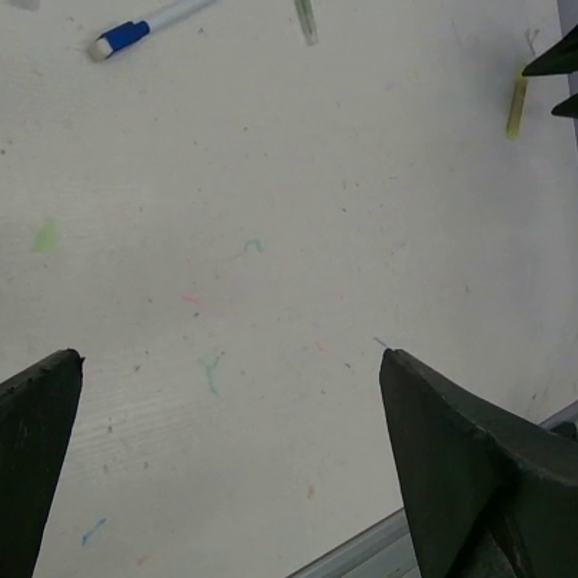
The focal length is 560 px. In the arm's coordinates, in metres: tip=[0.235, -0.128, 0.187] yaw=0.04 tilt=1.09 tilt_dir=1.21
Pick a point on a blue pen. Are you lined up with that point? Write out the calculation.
Blue pen: at (129, 33)
Going straight down, the gripper lands at: (37, 334)
Error right in the image ≈ 0.041 m
Error up in the image ≈ 0.174 m
Image right, in the arm's axes = (cos(yaw), sin(yaw)) = (cos(0.04), sin(0.04)) = (0.999, 0.040)
Image up, in the arm's axes = (-sin(yaw), cos(yaw)) = (-0.040, 0.999)
Move = error right × image right + error up × image up = 0.041 × (0.999, 0.040) + 0.174 × (-0.040, 0.999) = (0.034, 0.175) m
Target = tip + move = (0.235, -0.128) + (0.034, 0.175) = (0.269, 0.047) m
Length of the move = √(0.034² + 0.175²) = 0.178 m
Lined up (within 0.02 m)? 0.178 ≥ 0.02, so no
